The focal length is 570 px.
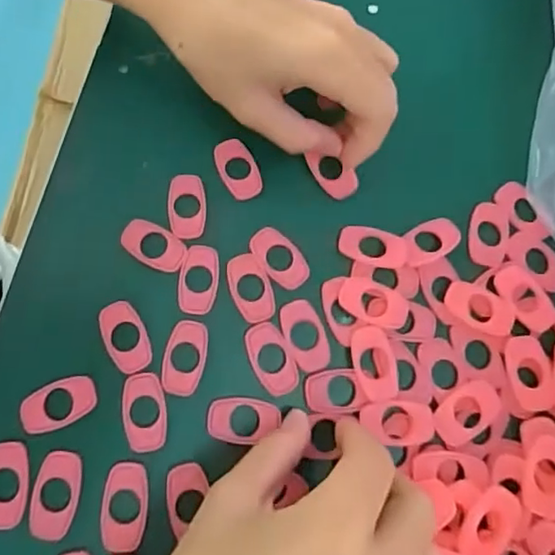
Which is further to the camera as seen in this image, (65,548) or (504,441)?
(504,441)

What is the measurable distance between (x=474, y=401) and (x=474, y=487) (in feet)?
0.115

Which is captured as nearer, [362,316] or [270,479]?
[270,479]

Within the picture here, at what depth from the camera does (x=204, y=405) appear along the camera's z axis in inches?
10.62

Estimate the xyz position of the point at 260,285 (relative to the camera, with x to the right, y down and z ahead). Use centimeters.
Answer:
(-0.9, 0.2, 28.2)

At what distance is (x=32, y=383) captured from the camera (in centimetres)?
26.2

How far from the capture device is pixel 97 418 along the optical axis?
0.263m

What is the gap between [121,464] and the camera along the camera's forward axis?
26.2 cm

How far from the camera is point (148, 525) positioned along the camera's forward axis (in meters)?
0.262

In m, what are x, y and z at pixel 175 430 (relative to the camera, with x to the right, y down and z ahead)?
(-0.046, 0.065, 0.267)

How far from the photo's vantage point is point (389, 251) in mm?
285

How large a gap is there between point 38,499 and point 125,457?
39 millimetres

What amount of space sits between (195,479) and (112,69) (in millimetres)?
207

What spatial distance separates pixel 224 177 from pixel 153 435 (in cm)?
12.6

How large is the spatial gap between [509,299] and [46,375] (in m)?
0.220

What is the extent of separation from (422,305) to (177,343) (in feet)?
0.390

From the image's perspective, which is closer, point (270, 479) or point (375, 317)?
point (270, 479)

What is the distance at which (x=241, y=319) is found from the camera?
0.912 feet

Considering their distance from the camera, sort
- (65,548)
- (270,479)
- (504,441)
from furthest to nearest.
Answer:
(504,441), (65,548), (270,479)

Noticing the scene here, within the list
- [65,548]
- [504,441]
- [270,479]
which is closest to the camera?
[270,479]

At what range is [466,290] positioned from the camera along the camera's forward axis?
0.944ft

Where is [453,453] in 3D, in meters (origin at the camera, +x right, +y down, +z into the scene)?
(0.076, 0.074, 0.275)

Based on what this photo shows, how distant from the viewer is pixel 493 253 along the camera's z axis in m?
0.297
